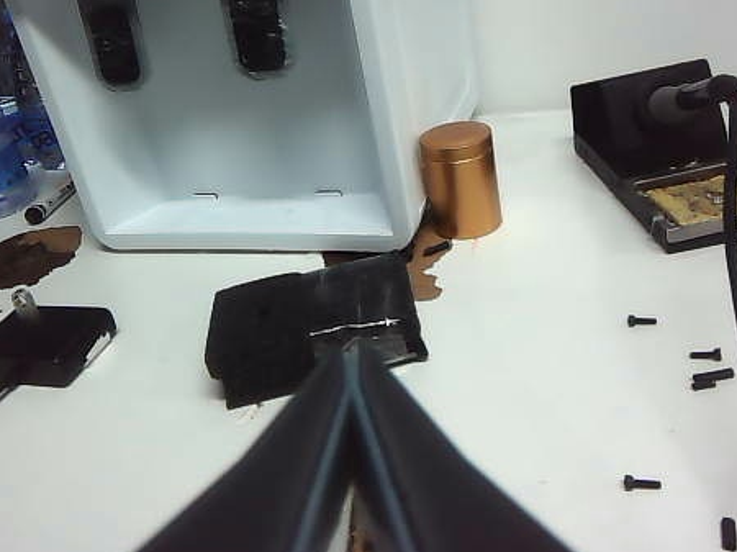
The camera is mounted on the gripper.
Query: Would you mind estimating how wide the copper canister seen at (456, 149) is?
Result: 4 cm.
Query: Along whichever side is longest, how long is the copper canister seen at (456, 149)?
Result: 7 cm.
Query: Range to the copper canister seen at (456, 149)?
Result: 45 cm.
